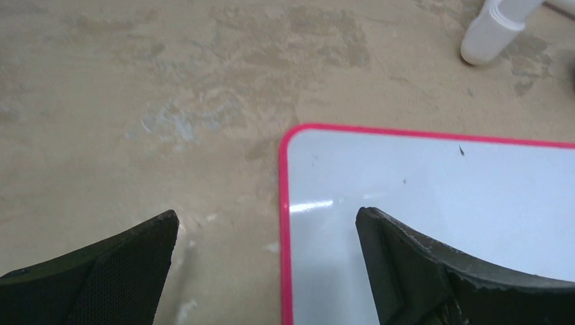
camera-to-point (48, 125) distance: 18.9 cm
farther-by point (378, 47) vs point (339, 253): 10.5 cm
range to point (241, 264): 16.7 cm
point (437, 32) or point (306, 246) farther away: point (437, 32)
